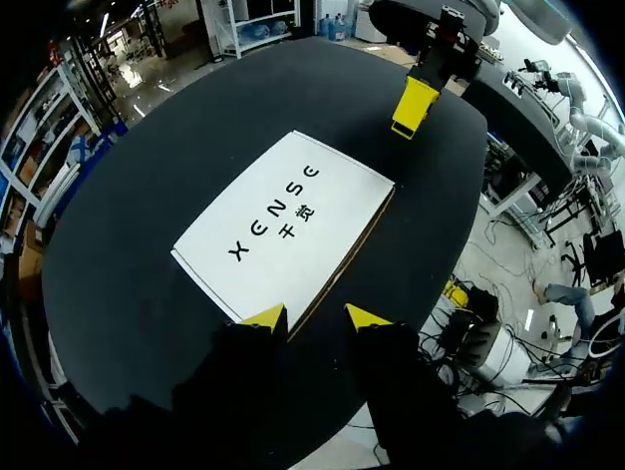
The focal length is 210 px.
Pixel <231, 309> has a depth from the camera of 15.8 cm.
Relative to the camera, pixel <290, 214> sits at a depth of 18.8 cm.
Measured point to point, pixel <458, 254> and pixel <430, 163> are 14.5 cm apart.
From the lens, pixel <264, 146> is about 27.6 cm away.
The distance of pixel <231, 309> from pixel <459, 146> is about 42.6 cm.
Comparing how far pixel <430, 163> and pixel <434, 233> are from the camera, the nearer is pixel <434, 233>.
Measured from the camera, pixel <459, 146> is 29.3 cm away.
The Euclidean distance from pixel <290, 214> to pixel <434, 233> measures 17.5 cm.
